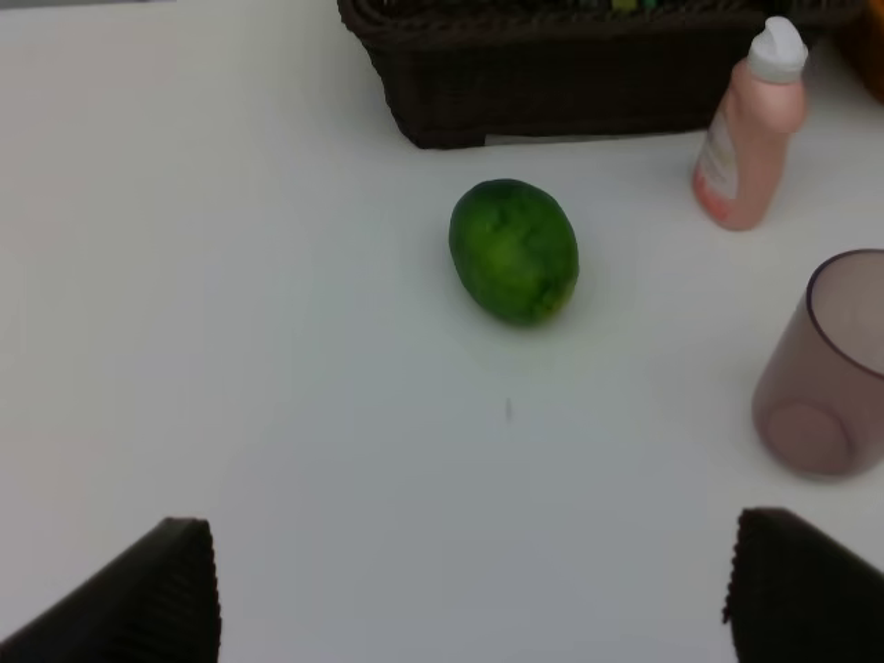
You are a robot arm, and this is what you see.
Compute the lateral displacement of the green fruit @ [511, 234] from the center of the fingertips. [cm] 3.0 cm to the right
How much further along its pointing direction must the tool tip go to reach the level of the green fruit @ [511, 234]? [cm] 30.5 cm
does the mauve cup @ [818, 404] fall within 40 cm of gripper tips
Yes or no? Yes
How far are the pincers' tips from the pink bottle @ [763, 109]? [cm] 36.6 cm
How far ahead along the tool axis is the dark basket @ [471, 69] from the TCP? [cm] 39.1 cm
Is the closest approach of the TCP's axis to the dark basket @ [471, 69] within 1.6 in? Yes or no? Yes
